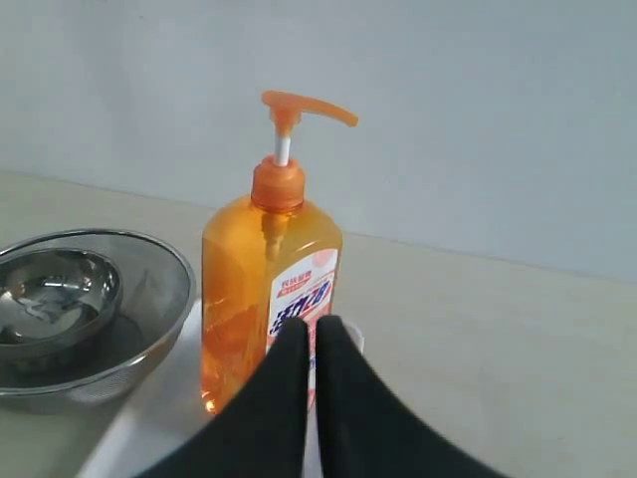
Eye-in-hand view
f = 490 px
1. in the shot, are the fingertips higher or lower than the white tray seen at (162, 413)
higher
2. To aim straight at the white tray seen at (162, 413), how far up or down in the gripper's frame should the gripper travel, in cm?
24.5 down
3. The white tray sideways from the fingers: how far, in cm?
13.4 to the left
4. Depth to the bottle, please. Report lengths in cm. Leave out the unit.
31.8
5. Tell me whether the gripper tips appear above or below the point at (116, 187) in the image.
below
